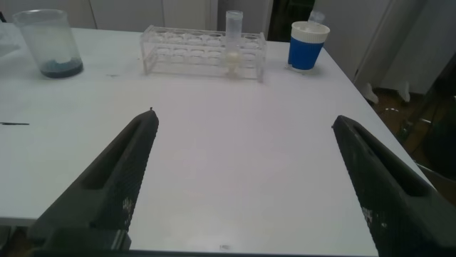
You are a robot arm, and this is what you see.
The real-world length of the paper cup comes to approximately 9.5 centimeters.
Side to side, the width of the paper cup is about 6.2 centimeters.
